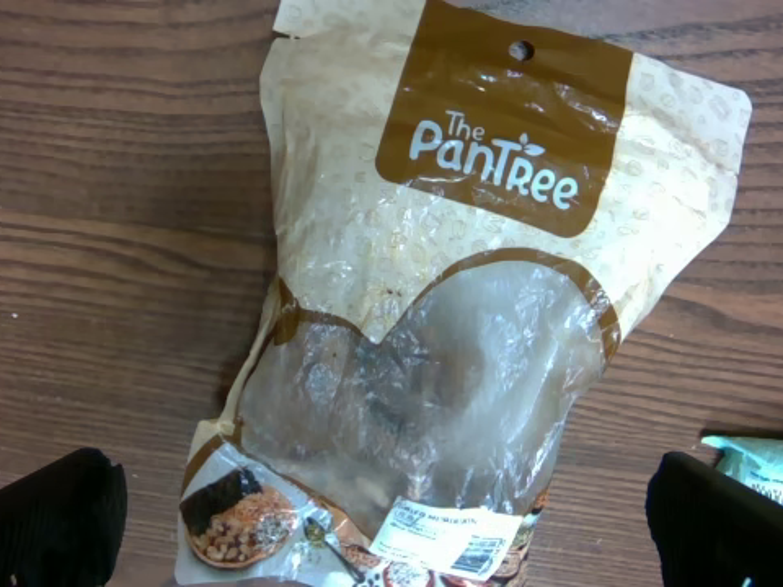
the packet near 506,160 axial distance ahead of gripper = 9.2 cm.
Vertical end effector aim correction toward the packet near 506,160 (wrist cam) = Up.
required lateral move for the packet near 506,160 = Right.
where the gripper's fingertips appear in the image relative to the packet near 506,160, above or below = Below.
